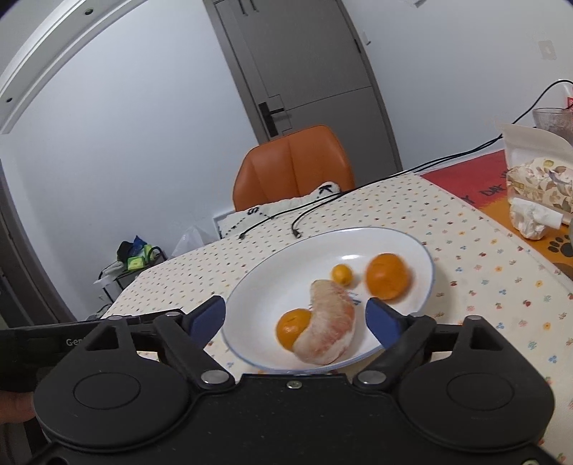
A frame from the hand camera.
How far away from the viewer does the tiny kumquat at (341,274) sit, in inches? It's about 10.8 inches away.
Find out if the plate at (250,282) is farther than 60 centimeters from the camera nope
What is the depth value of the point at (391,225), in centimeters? Looks like 38.0 centimeters.
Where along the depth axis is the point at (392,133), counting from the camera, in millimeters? Around 1662 millimeters.
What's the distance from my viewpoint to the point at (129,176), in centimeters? That's 170.1 centimeters.
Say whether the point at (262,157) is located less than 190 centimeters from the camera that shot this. yep
